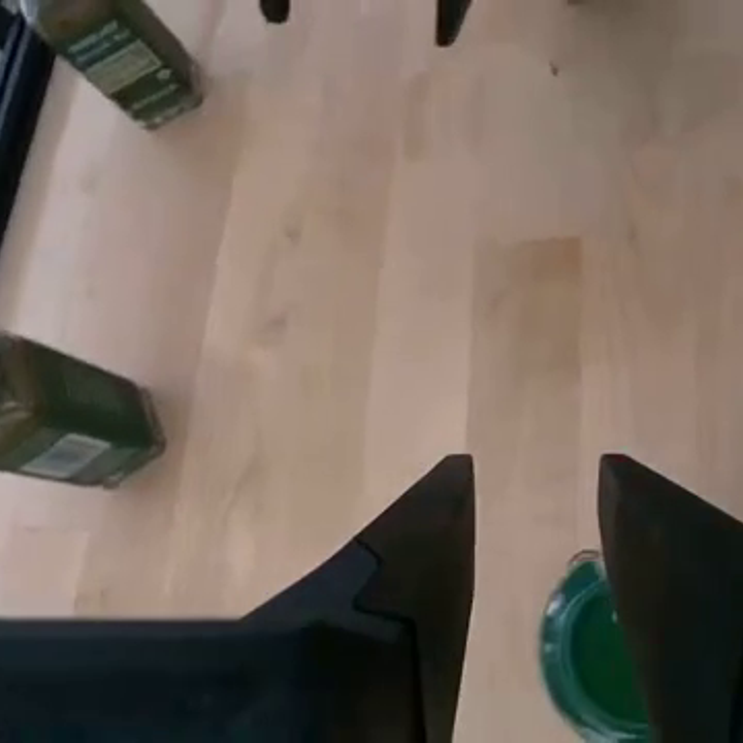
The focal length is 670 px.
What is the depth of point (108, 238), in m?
0.374
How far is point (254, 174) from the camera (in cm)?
35.8
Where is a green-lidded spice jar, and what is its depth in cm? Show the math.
Pixel: (19, 411)
Opposite edges: (0, 469), (27, 342)
Apparent size = √((27 - 0)² + (469 - 342)²) = 130 px
Real size ≈ 5.2 cm
Depth = focal length × real size / apparent size = 670 × 5.2 / 130 = 26.8 cm
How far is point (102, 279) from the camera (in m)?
0.366
